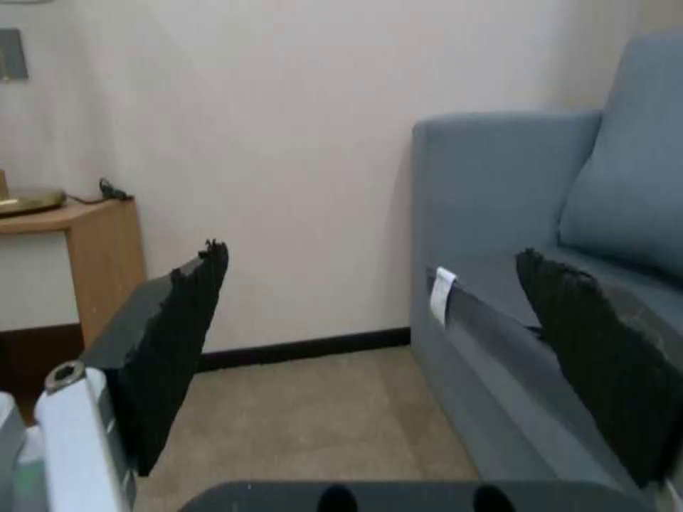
**Question:** Work out which of the point at (441, 428) and the point at (287, 126) is closer to the camera.
Options: the point at (441, 428) | the point at (287, 126)
**Answer:** the point at (441, 428)

**Question:** How far into the scene is the point at (75, 200), counting from the camera?
Options: 194.7 cm | 89.3 cm
**Answer:** 89.3 cm

**Question:** Compute the depth of the point at (309, 225) in camera coordinates.
Options: 310.2 cm | 108.3 cm | 183.3 cm
**Answer:** 108.3 cm

**Question:** Quick one: depth of the point at (42, 30)?
Options: 184.0 cm | 89.0 cm
**Answer:** 89.0 cm

**Question:** From where the camera stands, is the point at (368, 90) or the point at (424, 424) closer?
Options: the point at (368, 90) | the point at (424, 424)
**Answer:** the point at (424, 424)

**Question:** So how far is the point at (75, 200) from the point at (287, 126)?
Options: 125.7 cm | 272.5 cm | 58.0 cm
**Answer:** 58.0 cm

